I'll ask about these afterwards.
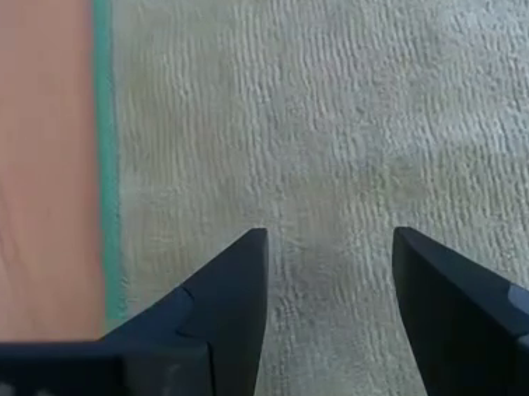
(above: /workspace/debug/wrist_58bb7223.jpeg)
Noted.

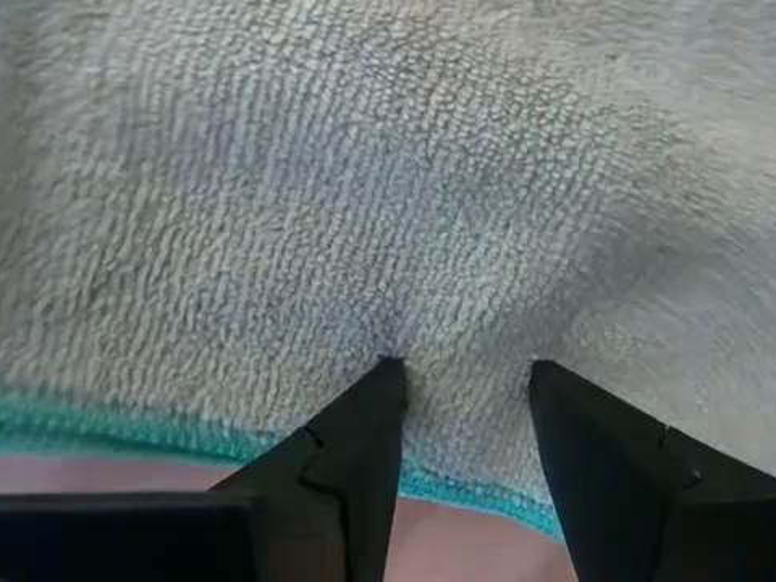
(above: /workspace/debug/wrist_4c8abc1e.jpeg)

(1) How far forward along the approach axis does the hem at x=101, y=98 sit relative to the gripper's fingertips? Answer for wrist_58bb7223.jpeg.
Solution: 3.9 cm
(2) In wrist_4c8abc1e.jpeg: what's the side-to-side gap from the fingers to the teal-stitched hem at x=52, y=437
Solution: left 8.1 cm
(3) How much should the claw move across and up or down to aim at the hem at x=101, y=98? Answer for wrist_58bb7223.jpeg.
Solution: left 6.7 cm, up 2.8 cm
